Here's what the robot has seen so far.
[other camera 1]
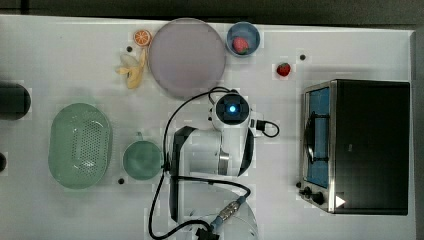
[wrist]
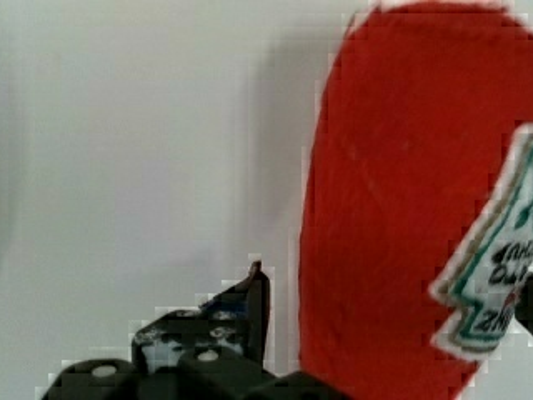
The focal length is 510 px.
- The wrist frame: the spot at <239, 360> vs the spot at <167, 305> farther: The spot at <167, 305>
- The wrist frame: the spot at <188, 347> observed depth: 4 inches
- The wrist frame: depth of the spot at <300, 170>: 7 inches
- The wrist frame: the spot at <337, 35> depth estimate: 7 inches
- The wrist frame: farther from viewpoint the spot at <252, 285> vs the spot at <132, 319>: The spot at <132, 319>
